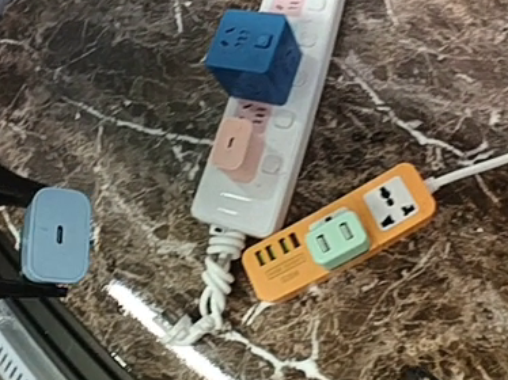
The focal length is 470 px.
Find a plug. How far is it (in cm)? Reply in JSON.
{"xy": [337, 239], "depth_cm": 30.4}
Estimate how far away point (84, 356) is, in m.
0.438
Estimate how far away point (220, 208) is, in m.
0.398
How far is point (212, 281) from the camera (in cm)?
38.3
